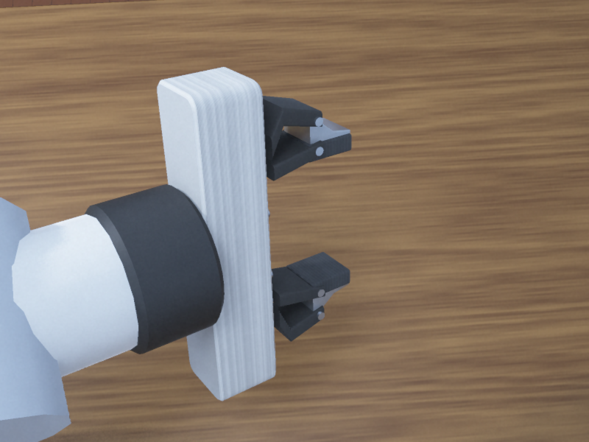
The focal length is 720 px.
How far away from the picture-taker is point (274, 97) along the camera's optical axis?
1.149ft

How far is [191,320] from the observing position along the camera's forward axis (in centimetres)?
31.7

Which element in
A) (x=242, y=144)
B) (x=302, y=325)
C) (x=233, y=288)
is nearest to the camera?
(x=242, y=144)

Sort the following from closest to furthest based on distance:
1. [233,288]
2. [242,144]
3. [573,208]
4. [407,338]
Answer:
[242,144] → [233,288] → [407,338] → [573,208]

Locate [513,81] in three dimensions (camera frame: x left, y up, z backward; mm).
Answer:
(-187, 119, -616)

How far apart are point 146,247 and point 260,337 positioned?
9.3 centimetres

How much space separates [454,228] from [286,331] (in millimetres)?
230

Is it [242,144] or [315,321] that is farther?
[315,321]

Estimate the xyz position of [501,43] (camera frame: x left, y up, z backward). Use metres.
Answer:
(-0.180, 0.155, -0.630)

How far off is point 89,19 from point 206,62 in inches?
4.37

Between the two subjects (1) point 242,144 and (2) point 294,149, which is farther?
(2) point 294,149

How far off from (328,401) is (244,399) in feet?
0.197

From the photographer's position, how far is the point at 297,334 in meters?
0.390

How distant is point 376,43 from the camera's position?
62.6 centimetres

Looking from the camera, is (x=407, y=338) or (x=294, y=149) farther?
(x=407, y=338)

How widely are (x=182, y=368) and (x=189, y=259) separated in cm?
23.5

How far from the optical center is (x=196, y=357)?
382 millimetres

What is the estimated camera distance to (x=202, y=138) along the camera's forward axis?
0.303 metres

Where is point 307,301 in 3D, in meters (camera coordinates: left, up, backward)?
(-0.007, -0.044, -0.395)

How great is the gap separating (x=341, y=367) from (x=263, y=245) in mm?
210

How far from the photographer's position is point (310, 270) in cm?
39.5

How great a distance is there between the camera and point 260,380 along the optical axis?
0.379 m

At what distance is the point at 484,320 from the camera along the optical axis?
541mm
